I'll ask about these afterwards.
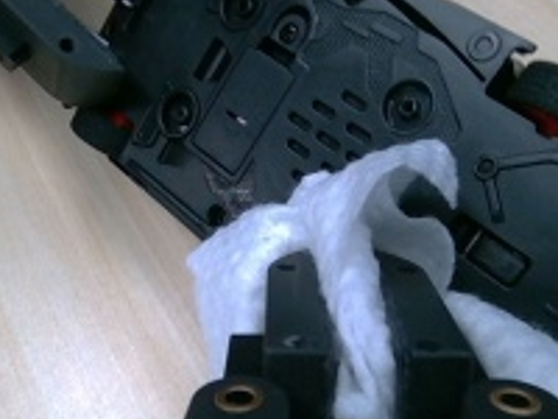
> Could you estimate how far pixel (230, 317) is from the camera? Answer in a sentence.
I'd estimate 3.5 inches.
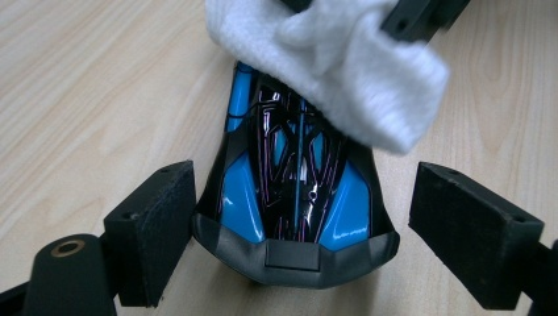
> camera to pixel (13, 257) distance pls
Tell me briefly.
Close to 4.6 inches.
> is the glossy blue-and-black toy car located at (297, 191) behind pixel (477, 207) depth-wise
yes
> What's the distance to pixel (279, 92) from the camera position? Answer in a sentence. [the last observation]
It's 4.6 inches away.
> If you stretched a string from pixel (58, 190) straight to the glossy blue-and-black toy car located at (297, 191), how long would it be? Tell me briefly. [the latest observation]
4.4 inches
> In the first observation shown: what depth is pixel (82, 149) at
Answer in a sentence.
I'd estimate 7.3 inches.
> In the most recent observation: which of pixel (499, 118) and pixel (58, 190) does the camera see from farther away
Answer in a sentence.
Pixel (499, 118) sits farther back.
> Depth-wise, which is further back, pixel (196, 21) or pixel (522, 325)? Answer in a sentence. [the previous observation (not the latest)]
Pixel (196, 21), it's more distant.
